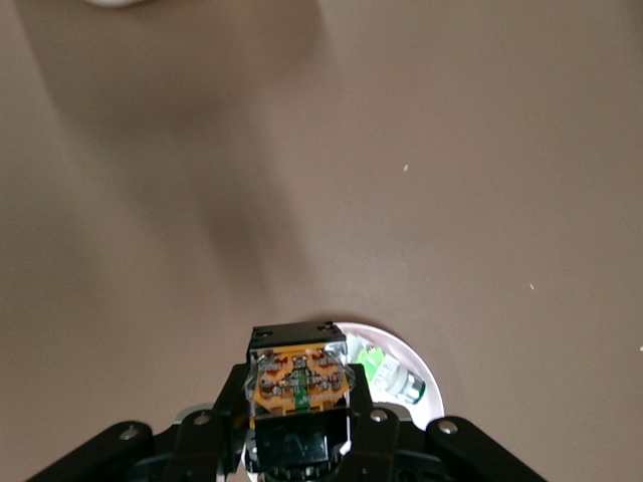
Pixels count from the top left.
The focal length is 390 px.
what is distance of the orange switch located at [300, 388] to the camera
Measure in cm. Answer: 13 centimetres
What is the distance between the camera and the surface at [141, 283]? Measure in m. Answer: 0.35 metres
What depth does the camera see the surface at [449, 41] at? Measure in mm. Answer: 368 millimetres
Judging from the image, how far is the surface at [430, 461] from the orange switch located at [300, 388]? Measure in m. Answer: 0.05 metres
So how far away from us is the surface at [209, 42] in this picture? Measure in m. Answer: 0.35 metres
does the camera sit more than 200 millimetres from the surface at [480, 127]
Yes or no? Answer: yes
